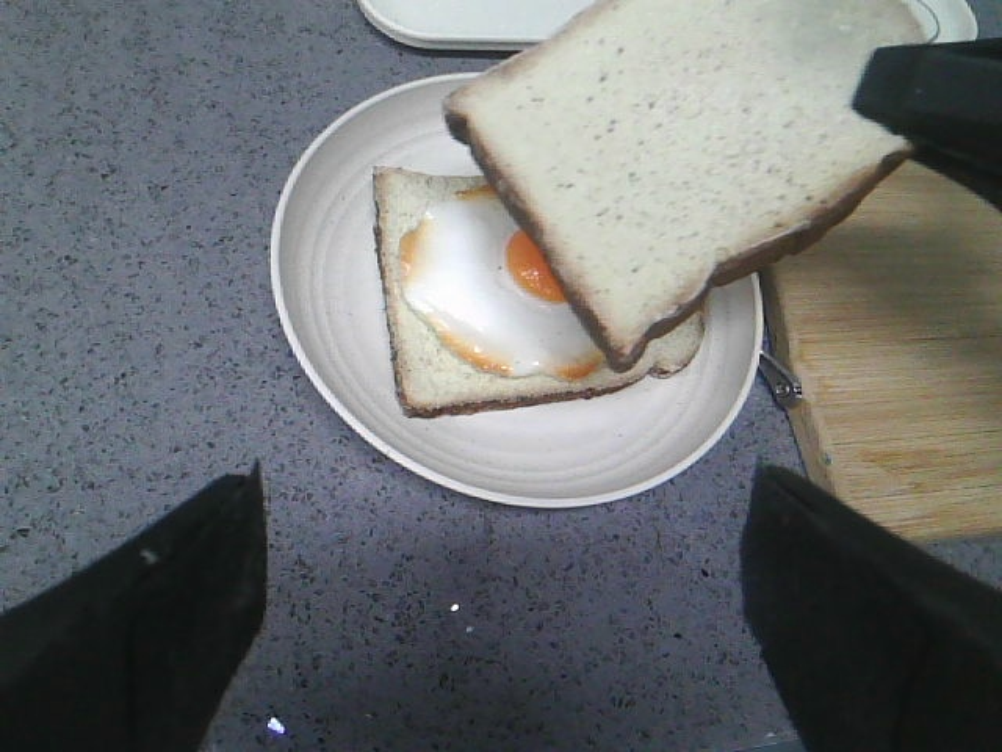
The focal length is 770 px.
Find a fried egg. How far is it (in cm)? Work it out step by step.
Position in the image: (481, 282)
Opposite edges: (424, 215), (552, 375)
Size in the image = √((552 − 424)² + (375 − 215)²) = 205 px
True size ≈ 8.2 cm
Depth = focal length × true size / size in the image = 770 × 8.2 / 205 = 30.8 cm
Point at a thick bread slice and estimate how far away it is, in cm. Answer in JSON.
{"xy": [674, 144], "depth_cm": 23.2}
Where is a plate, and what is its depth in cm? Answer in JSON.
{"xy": [606, 447], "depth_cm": 29.9}
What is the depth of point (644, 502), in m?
0.298
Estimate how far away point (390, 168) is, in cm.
32.5
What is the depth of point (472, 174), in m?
0.345
